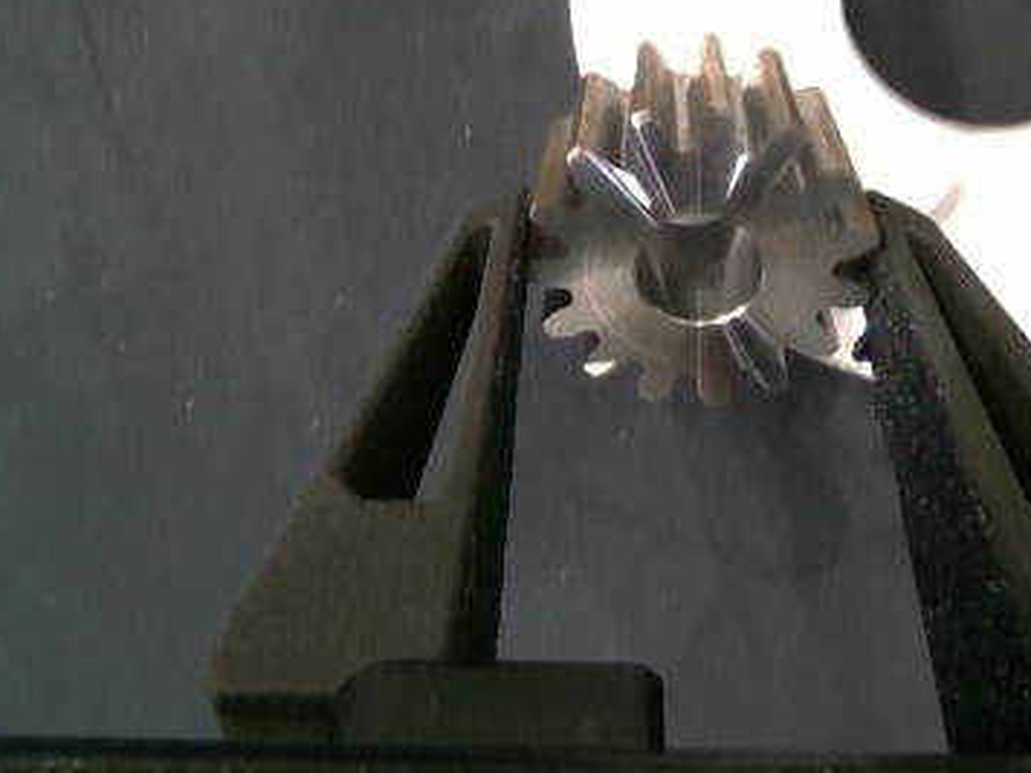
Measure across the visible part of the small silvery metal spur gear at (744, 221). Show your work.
Actual size ~ 4.0 cm
Edges: (534, 221), (873, 221)
Size in the image = 873 - 534 = 339 px
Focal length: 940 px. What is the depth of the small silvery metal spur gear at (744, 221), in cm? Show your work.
Depth = focal length * actual size / size in the image = 940 * 4.0 / 339 = 11.1 cm
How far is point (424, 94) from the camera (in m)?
0.169
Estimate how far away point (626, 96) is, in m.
0.123
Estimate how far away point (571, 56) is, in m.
0.165
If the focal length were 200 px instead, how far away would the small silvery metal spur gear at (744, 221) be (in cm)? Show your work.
Depth = focal length * actual size / size in the image = 200 * 4.0 / 339 = 2.4 cm
